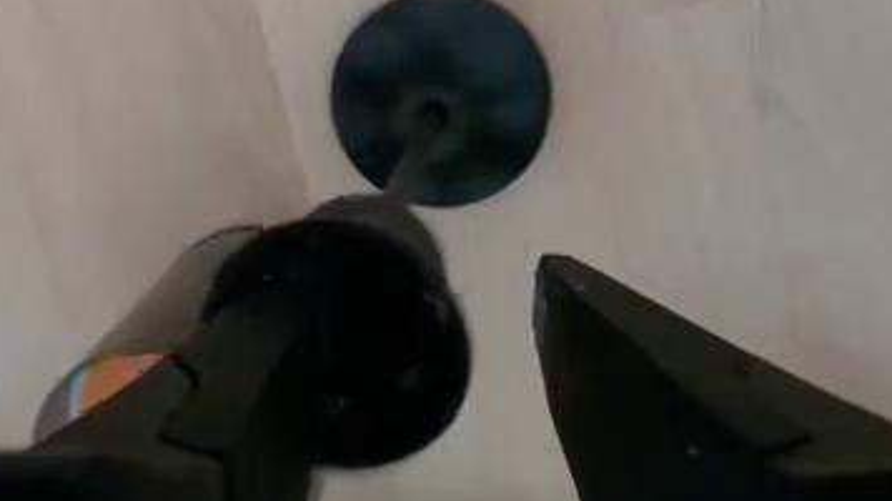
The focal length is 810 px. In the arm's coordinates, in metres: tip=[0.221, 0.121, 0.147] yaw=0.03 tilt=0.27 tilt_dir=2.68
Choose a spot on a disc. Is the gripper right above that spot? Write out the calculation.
Disc: pixel (439, 58)
Going straight down, the gripper lands at: (427, 287)
Error right in the image ≈ -0.019 m
Error up in the image ≈ 0.014 m
Image right, in the arm's axes = (cos(yaw), sin(yaw)) = (cos(0.03), sin(0.03)) = (1.000, 0.030)
Image up, in the arm's axes = (-sin(yaw), cos(yaw)) = (-0.030, 1.000)
Move = error right * image right + error up * image up = -0.019 * (1.000, 0.030) + 0.014 * (-0.030, 1.000) = (-0.019, 0.013) m
Target = tip + move = (0.221, 0.121) + (-0.019, 0.013) = (0.202, 0.134) m
Length of the move = sqrt((-0.019)^2 + 0.013^2) = 0.023 m
Lined up (within 0.02 m)? 0.023 >= 0.02, so no
